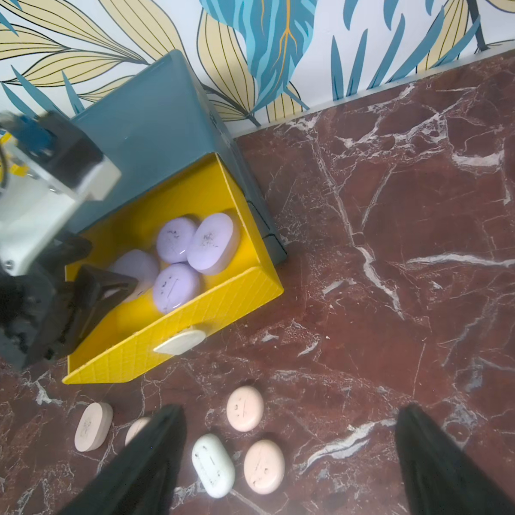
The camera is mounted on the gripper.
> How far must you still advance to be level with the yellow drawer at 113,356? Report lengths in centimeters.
Around 11.2 centimeters.
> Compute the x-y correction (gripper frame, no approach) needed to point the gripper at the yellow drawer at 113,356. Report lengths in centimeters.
Left 14.3 centimeters and down 8.7 centimeters.
